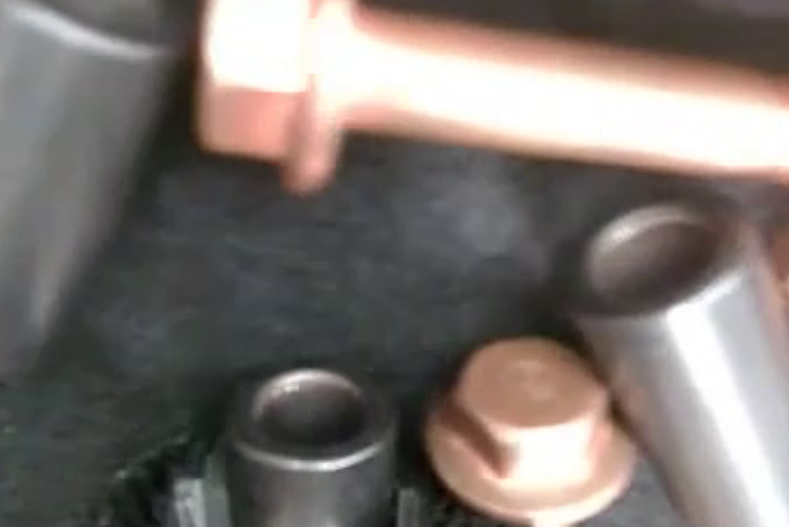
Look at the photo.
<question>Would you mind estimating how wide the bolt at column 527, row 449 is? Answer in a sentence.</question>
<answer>The breadth of the bolt at column 527, row 449 is about 2.0 centimeters.</answer>
